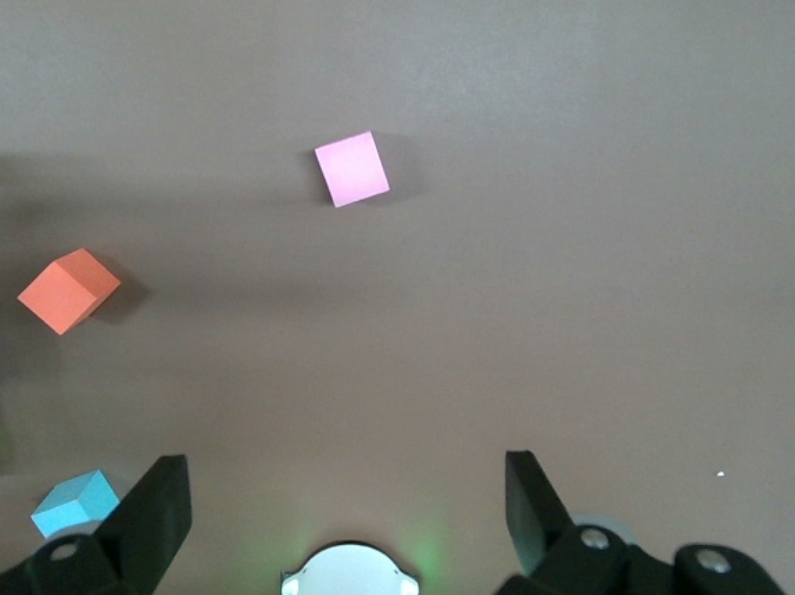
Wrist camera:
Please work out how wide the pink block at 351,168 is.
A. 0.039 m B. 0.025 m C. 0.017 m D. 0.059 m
D. 0.059 m
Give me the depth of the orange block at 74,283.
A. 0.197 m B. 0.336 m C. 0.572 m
C. 0.572 m
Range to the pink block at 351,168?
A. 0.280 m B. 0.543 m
B. 0.543 m
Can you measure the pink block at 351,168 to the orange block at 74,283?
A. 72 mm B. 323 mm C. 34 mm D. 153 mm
B. 323 mm
